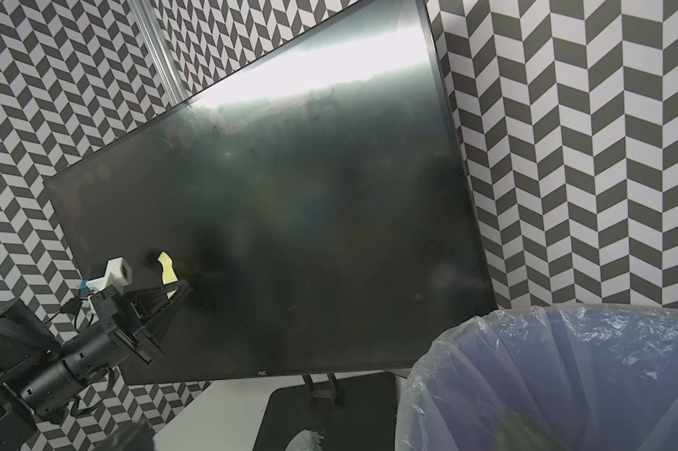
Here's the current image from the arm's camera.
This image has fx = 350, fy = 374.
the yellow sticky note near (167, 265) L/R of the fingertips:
left
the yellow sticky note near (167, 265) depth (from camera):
489 millimeters
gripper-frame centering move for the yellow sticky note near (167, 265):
181 millimeters to the left; 176 millimeters down
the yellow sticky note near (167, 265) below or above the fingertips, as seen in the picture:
above
